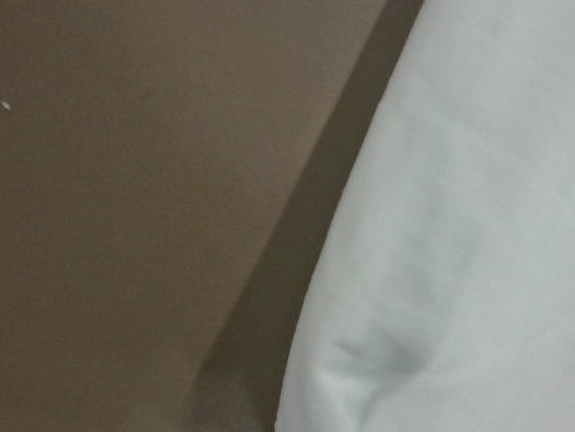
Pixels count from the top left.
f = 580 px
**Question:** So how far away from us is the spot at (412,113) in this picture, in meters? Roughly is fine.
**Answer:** 0.17

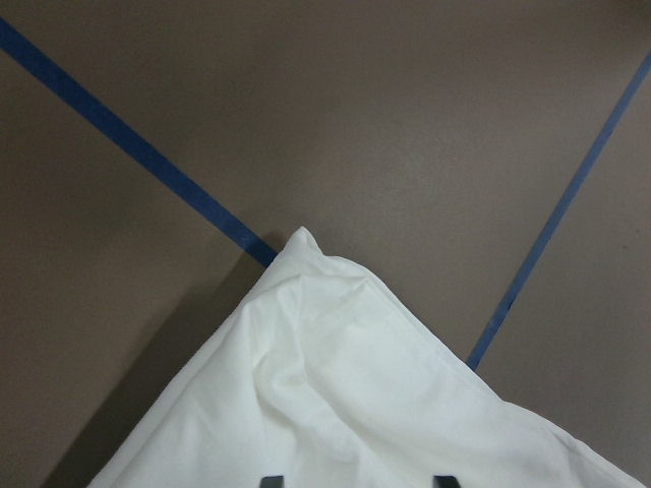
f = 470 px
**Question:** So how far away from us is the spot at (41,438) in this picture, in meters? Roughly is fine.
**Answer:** 0.20

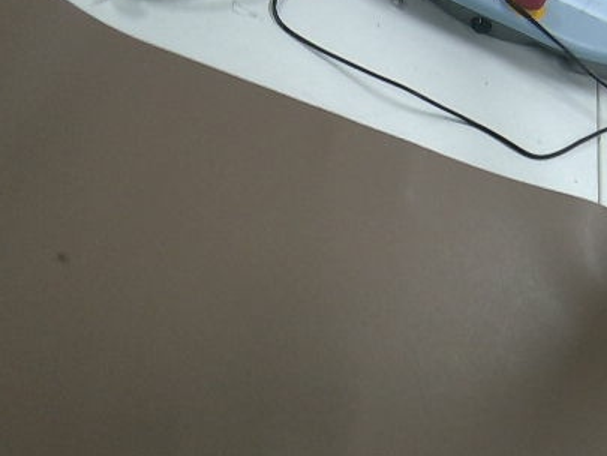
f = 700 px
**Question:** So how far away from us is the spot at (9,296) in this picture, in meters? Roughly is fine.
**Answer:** 0.25

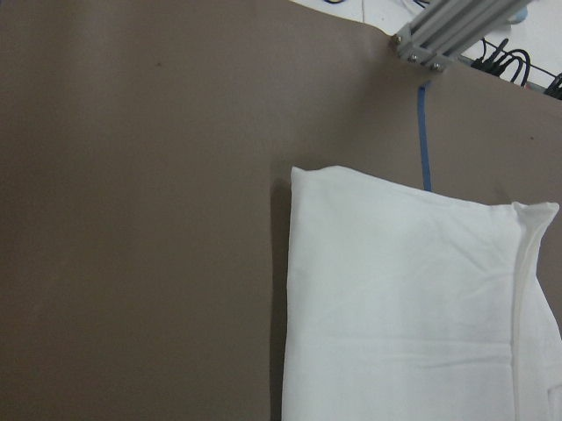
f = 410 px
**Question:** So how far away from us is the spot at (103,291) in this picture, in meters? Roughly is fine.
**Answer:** 0.27

